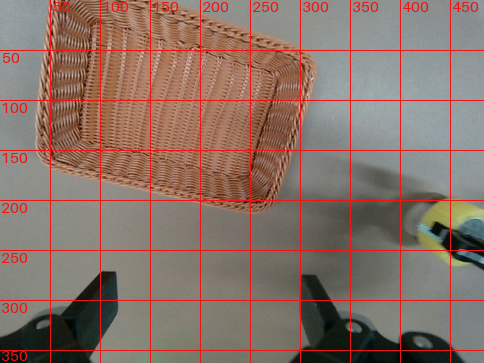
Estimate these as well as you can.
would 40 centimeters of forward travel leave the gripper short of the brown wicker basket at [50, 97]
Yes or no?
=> No.
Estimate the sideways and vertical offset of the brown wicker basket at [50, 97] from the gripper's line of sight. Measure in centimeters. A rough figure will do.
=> Left 22 centimeters and up 14 centimeters.
